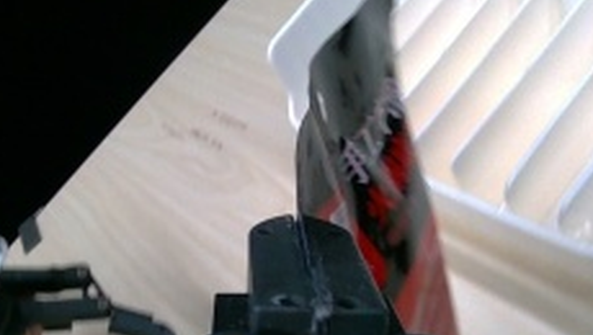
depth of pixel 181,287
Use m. In this image, the depth of pixel 181,287 is roughly 0.401 meters.
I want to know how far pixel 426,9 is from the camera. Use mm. Seen from the camera, pixel 426,9 lies at a depth of 377 millimeters.
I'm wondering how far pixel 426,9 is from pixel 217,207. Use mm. As the crow flies, pixel 217,207 to pixel 426,9 is 201 millimeters.
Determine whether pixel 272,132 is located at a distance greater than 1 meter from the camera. No
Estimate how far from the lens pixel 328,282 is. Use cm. Seen from the camera, pixel 328,282 lies at a depth of 8.3 centimeters.
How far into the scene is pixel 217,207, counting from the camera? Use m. The range from the camera to pixel 217,207 is 0.431 meters.
